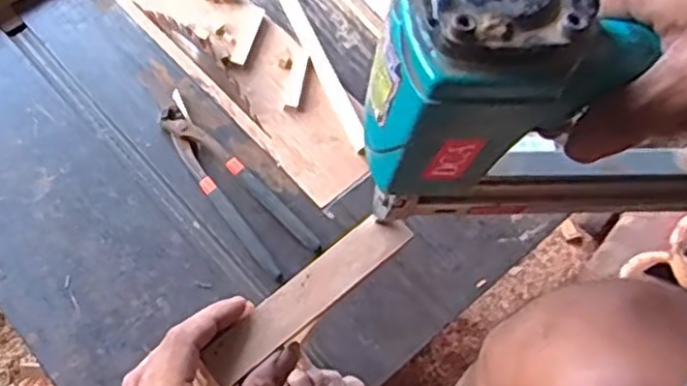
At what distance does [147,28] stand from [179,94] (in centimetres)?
11.3

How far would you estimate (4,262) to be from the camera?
64.4 cm

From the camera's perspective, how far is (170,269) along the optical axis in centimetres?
68.8

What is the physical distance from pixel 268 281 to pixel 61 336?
0.694 feet

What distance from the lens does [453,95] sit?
266mm

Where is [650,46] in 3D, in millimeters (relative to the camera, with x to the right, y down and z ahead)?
(108, -54, 296)

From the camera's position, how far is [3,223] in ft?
2.169

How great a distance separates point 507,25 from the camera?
0.831 feet

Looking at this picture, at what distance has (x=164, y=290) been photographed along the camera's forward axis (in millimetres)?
674

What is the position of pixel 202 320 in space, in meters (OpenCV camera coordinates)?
(-0.070, 0.063, 0.339)

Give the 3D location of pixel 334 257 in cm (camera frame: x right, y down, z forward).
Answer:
(-0.7, 3.6, 39.4)

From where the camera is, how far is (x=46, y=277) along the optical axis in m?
0.650

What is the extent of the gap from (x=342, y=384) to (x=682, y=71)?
45.2 centimetres

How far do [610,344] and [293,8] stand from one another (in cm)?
66.7

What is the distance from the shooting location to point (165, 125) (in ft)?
2.466

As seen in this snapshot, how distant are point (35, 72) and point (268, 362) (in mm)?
560

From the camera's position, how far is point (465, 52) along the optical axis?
0.835ft
